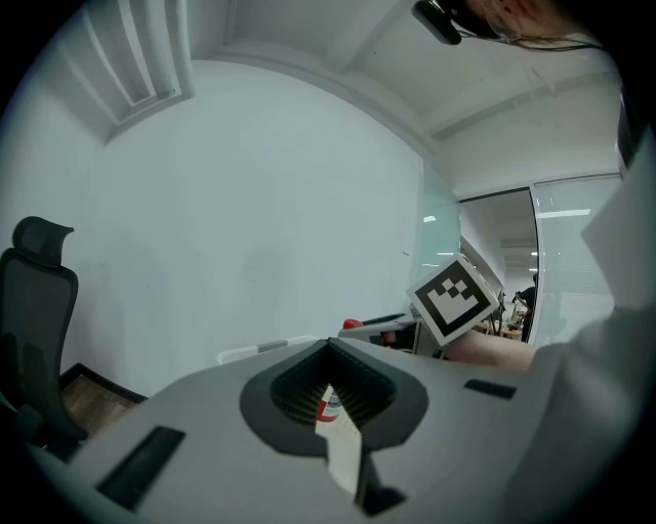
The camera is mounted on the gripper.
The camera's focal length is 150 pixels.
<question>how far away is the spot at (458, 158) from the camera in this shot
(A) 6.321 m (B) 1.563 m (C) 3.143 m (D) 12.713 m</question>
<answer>B</answer>
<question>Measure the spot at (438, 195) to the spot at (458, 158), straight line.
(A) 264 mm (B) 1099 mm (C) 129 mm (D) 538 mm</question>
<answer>B</answer>
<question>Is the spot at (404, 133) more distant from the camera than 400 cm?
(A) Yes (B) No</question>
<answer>B</answer>
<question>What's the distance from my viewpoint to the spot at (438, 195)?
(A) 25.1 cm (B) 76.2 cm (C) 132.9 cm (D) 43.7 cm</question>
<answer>C</answer>
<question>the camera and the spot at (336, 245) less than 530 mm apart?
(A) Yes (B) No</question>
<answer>B</answer>
